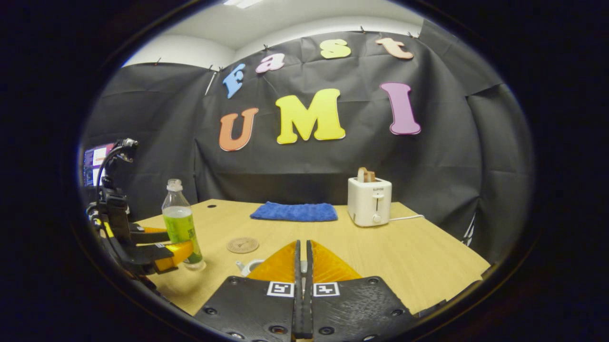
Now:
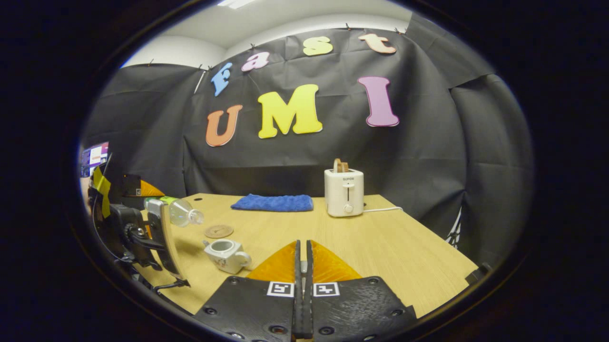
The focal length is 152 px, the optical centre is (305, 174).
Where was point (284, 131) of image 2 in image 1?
[305, 137]
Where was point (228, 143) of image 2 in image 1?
[243, 148]
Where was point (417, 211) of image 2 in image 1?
[436, 217]
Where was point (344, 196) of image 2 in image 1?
[372, 207]
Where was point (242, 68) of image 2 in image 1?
[257, 70]
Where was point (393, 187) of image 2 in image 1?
[413, 195]
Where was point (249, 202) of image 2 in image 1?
[269, 211]
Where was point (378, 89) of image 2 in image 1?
[400, 95]
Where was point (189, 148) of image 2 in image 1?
[201, 152]
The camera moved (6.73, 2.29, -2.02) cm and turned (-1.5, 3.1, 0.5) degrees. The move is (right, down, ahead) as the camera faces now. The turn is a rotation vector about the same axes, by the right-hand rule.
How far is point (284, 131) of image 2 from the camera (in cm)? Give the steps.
In image 1: (305, 137)
Lens distortion: too large to triangulate
Depth by eye ≈ 76.8 cm
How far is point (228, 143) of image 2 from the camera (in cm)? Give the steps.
In image 1: (243, 148)
Lens distortion: too large to triangulate
Depth by eye ≈ 85.5 cm
